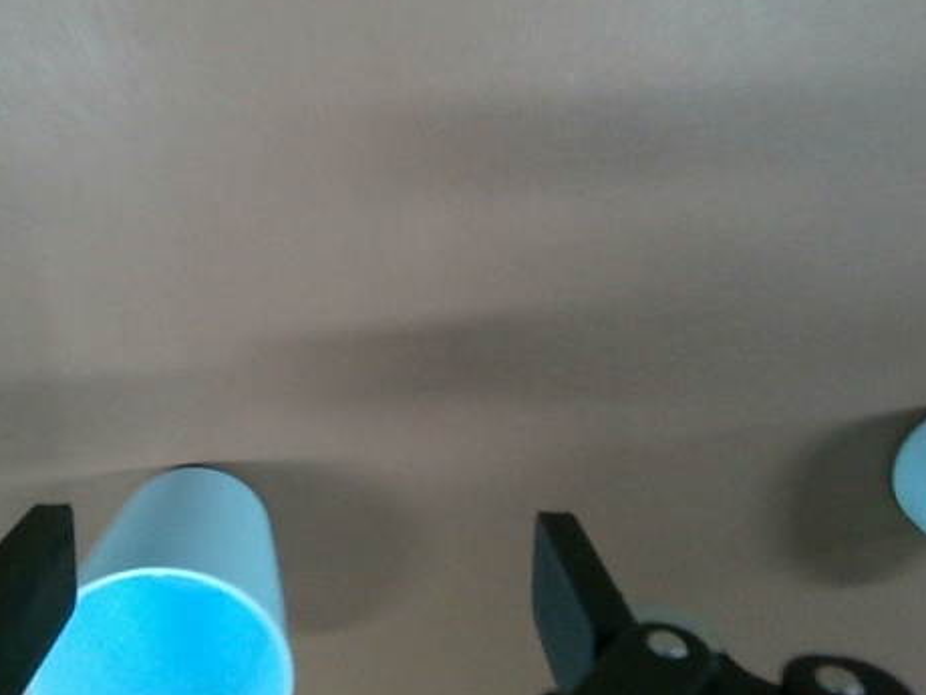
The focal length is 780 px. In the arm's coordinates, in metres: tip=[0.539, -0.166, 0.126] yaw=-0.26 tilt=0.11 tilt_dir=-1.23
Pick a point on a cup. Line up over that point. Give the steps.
Cup: at (172, 643)
Spot straight below the gripper: (304, 360)
Error right in the image: about -0.050 m
Error up in the image: about -0.094 m
Image right, in the arm's axes = (cos(yaw), sin(yaw)) = (cos(-0.26), sin(-0.26)) = (0.966, -0.257)
Image up, in the arm's axes = (-sin(yaw), cos(yaw)) = (0.257, 0.966)
Move = error right * image right + error up * image up = -0.050 * (0.966, -0.257) + (-0.094) * (0.257, 0.966) = (-0.072, -0.078) m
Goal = tip + move = (0.539, -0.166) + (-0.072, -0.078) = (0.467, -0.244) m
Length of the move = sqrt((-0.072)^2 + (-0.078)^2) = 0.106 m
Already lined up (within 0.02 m)? 0.106 >= 0.02, so no
